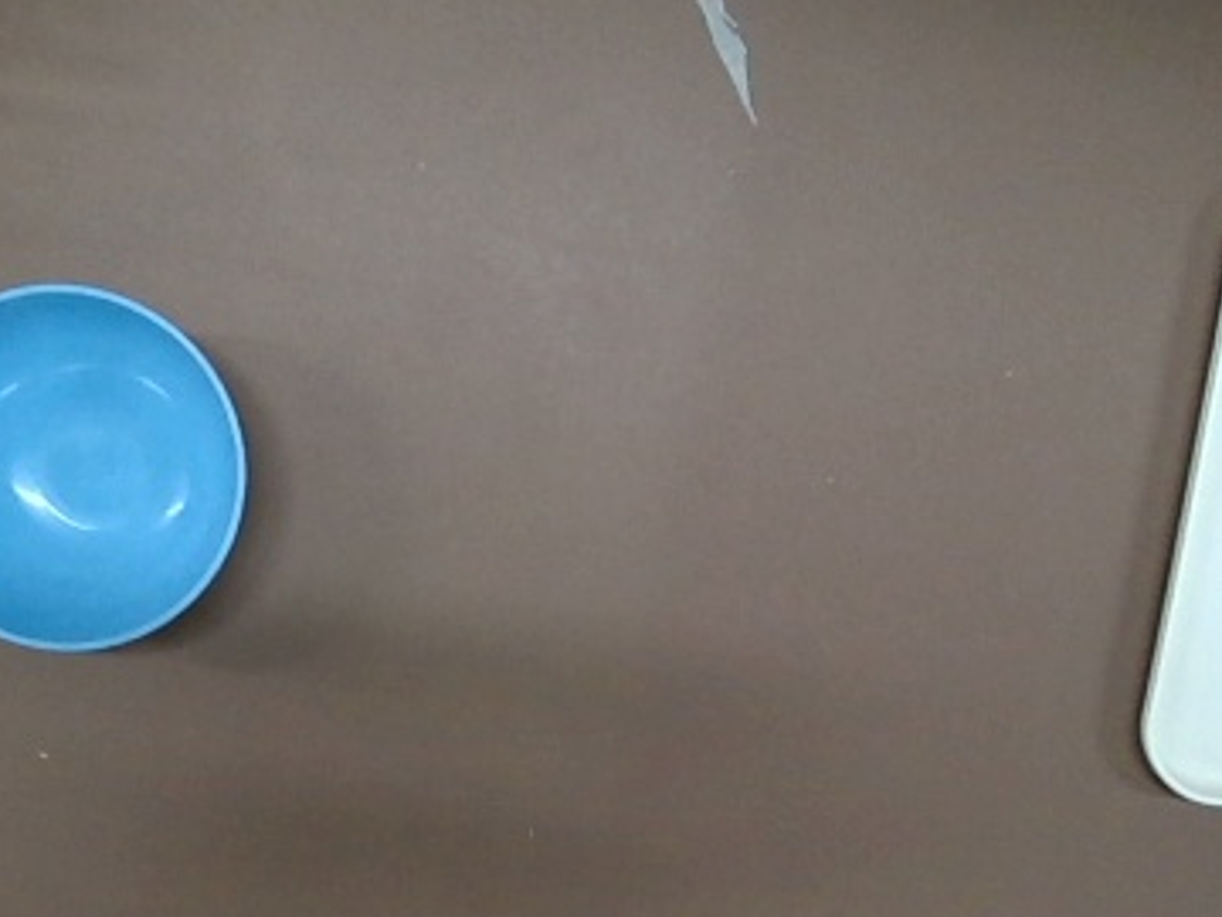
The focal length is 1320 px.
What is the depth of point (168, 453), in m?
0.52
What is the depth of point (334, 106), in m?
0.52
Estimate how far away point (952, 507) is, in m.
0.54
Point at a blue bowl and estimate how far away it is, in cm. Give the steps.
Location: (62, 466)
Endpoints: (62, 286), (62, 650)
Apparent span = 650 - 286 = 364 px
True span ≈ 13.7 cm
Distance = focal length × true span / apparent span = 1320 × 13.7 / 364 = 49.7 cm
